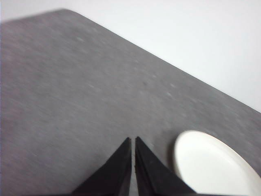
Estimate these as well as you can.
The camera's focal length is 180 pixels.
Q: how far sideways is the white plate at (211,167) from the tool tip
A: Right by 14.0 centimetres.
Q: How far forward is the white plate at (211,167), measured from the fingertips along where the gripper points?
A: 16.5 centimetres.
